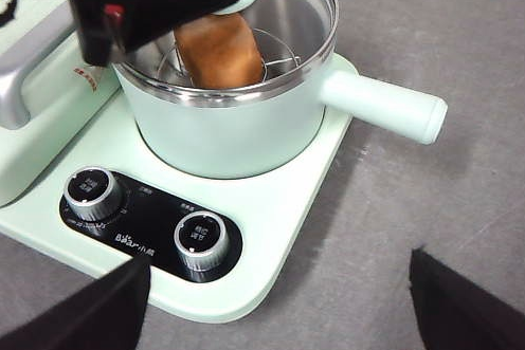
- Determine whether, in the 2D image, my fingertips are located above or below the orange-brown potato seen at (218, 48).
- In the 2D image, the fingertips are below the orange-brown potato seen at (218, 48).
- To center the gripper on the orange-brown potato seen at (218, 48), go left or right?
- With respect to the fingers, the orange-brown potato seen at (218, 48) is located on the left.
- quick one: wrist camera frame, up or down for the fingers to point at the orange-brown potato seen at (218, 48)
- For the fingers to point right at the orange-brown potato seen at (218, 48), the wrist-cam view says move up.
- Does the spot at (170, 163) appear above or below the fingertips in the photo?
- The spot at (170, 163) appears above the fingertips in the photo.
